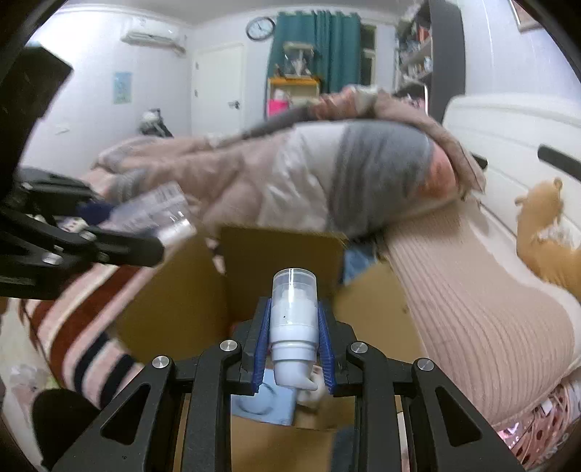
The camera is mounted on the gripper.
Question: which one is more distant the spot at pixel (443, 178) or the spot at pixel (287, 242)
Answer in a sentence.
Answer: I'd go with the spot at pixel (443, 178).

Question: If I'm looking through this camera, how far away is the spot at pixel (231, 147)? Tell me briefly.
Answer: 19.4 inches, roughly.

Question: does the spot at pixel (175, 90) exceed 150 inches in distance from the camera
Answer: no

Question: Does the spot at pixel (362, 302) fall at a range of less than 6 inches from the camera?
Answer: no

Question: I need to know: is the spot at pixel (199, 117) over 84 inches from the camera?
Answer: yes

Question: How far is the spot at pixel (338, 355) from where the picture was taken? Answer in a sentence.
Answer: The depth is 3.0 inches.

